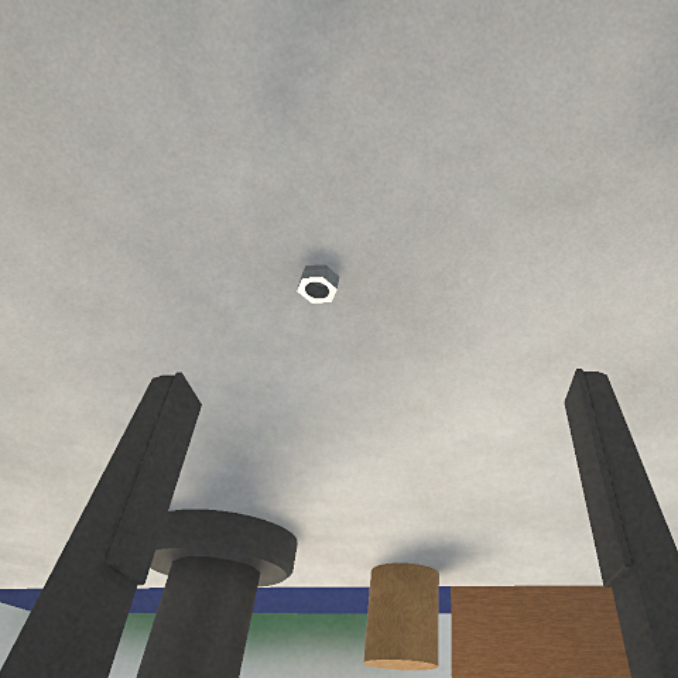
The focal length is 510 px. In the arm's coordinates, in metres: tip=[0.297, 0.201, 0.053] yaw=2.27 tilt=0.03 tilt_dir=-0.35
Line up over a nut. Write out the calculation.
Nut: pixel (318, 290)
Going straight down, the gripper lands at: (390, 261)
Gap right in the image ≈ -0.021 m
Gap up in the image ≈ -0.009 m
Image right, in the arm's axes = (cos(yaw), sin(yaw)) = (cos(2.27), sin(2.27)) = (-0.644, 0.765)
Image up, in the arm's axes = (-sin(yaw), cos(yaw)) = (-0.765, -0.644)
Move = gap right × image right + gap up × image up = -0.021 × (-0.644, 0.765) + (-0.009) × (-0.765, -0.644) = (0.020, -0.010) m
Target = tip + move = (0.297, 0.201) + (0.020, -0.010) = (0.317, 0.191) m
Distance to move = √(0.020² + (-0.010)²) = 0.022 m
Already lined up (within 0.02 m)? 0.022 ≥ 0.02, so no
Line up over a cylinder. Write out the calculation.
Cylinder: pixel (403, 617)
Going straight down, the gripper lands at: (390, 261)
Gap right in the image ≈ -0.007 m (as if seen from straight overhead; perspective puts the point's pixel right of the landing spot)
Gap up in the image ≈ -0.277 m
Image right, in the arm's axes = (cos(yaw), sin(yaw)) = (cos(2.27), sin(2.27)) = (-0.644, 0.765)
Image up, in the arm's axes = (-sin(yaw), cos(yaw)) = (-0.765, -0.644)
Move = gap right × image right + gap up × image up = -0.007 × (-0.644, 0.765) + (-0.277) × (-0.765, -0.644) = (0.216, 0.173) m
Target = tip + move = (0.297, 0.201) + (0.216, 0.173) = (0.513, 0.374) m
Distance to move = √(0.216² + 0.173²) = 0.277 m
Already lined up (within 0.02 m)? 0.277 ≥ 0.02, so no
